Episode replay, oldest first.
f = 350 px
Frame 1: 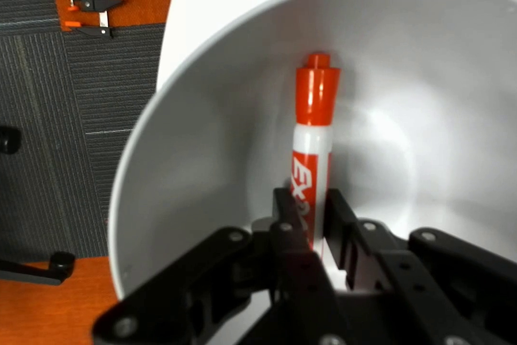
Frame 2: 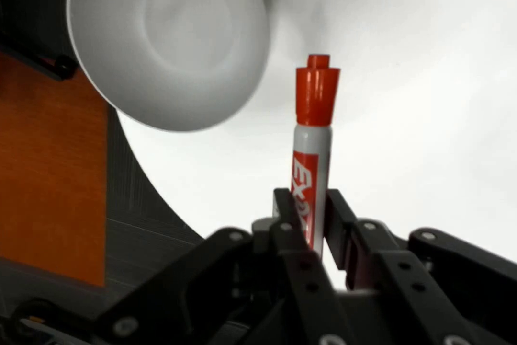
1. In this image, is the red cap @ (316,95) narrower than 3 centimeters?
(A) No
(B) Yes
B
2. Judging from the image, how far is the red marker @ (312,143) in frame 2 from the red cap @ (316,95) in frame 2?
2 centimeters
